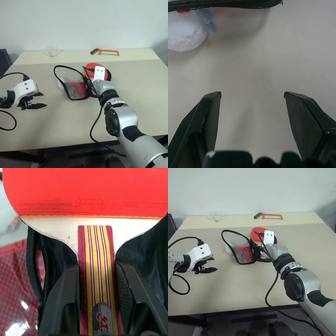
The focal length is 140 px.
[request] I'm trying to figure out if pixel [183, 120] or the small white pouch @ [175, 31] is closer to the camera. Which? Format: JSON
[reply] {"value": "pixel [183, 120]"}
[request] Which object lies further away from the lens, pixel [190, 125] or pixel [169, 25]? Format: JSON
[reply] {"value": "pixel [169, 25]"}
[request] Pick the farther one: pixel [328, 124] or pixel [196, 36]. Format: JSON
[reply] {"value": "pixel [196, 36]"}
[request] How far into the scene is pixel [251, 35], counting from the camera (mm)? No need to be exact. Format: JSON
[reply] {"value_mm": 181}
